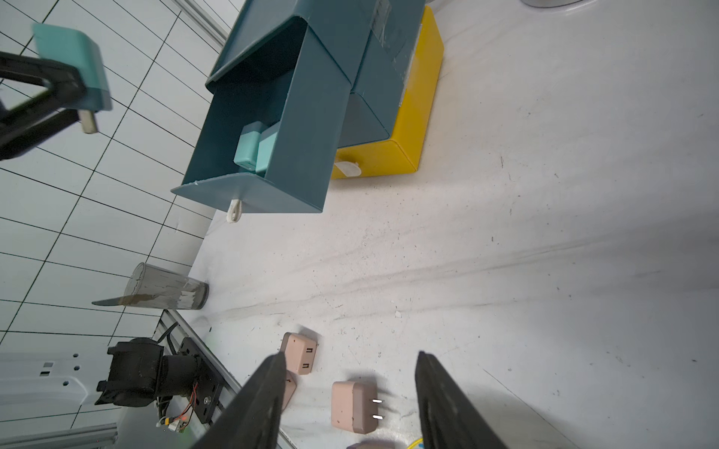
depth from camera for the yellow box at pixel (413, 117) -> about 32.2cm
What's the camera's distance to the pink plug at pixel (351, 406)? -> about 26.2cm
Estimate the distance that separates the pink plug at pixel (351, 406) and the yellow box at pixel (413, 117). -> about 32.1cm
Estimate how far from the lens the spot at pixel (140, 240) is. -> about 65.1cm
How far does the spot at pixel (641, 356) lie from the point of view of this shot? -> about 17.7cm
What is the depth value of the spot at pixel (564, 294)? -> about 21.3cm
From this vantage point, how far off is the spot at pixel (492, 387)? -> about 22.0cm
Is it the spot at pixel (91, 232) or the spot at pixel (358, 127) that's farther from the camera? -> the spot at pixel (91, 232)
